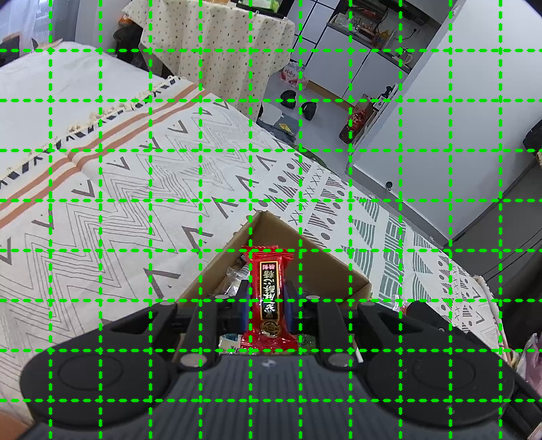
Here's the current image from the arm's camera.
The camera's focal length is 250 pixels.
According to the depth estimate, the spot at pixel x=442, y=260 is 53 cm from the camera.
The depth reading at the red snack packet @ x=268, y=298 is 13 cm.
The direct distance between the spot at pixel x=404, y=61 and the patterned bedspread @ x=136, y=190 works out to 287 cm.
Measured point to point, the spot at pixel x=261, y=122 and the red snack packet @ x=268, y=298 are 151 cm apart.
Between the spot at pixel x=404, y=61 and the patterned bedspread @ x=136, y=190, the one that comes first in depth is the patterned bedspread @ x=136, y=190.
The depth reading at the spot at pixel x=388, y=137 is 127 cm.
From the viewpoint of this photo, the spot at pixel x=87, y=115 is 39 cm away.
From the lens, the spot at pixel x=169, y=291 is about 27 cm away.
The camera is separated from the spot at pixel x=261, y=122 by 148 cm.
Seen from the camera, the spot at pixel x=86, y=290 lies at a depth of 22 cm.
